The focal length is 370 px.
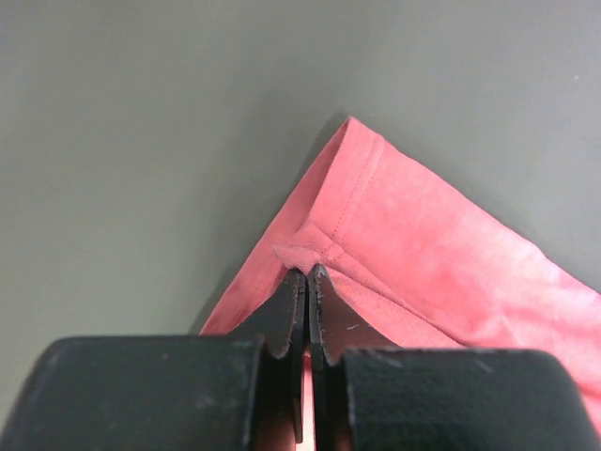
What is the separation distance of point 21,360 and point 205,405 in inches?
8.19

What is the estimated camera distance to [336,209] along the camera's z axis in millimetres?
190

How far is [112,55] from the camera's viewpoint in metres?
0.175

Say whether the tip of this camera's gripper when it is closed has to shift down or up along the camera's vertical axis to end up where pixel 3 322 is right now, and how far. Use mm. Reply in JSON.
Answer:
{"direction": "down", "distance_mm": 28}

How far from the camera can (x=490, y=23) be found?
0.201 meters

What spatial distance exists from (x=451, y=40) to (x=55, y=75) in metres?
0.202

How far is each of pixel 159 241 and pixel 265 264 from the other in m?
0.055

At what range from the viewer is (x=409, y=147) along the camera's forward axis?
0.659ft

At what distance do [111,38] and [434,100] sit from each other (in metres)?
0.168

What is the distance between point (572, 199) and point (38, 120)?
0.294 metres

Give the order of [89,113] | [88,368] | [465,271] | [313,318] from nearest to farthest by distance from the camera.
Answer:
[88,368] < [313,318] < [89,113] < [465,271]

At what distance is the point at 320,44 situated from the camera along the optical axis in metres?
0.189

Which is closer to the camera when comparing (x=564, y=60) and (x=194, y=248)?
(x=194, y=248)

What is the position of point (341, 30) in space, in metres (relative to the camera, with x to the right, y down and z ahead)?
(0.019, -0.102, 0.190)

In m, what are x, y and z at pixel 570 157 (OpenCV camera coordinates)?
(0.158, -0.041, 0.216)

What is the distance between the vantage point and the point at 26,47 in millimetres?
170

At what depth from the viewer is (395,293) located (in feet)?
0.657

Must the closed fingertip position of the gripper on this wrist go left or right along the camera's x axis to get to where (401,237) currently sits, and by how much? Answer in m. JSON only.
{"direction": "right", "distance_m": 0.050}

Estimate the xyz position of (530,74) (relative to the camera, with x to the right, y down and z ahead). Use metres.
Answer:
(0.128, -0.087, 0.207)

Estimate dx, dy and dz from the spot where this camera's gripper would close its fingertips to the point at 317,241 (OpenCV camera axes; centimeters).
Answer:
(0.6, -1.1, 4.2)

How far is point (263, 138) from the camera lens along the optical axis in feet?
0.620

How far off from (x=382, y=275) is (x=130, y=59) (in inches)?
6.60

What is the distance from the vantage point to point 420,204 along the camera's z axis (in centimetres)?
19.1

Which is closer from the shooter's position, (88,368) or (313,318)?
(88,368)

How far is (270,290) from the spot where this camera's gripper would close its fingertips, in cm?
4.5

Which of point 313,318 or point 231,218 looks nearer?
point 313,318

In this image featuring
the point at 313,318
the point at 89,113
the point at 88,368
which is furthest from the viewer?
the point at 89,113
